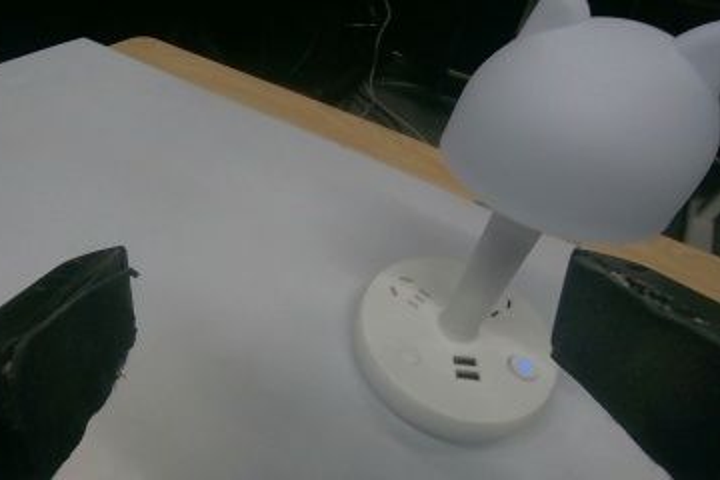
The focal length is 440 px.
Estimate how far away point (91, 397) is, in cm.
7.2
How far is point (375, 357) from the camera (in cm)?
24.0
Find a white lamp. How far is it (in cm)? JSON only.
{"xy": [583, 135], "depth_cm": 13.7}
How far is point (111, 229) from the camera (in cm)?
33.2
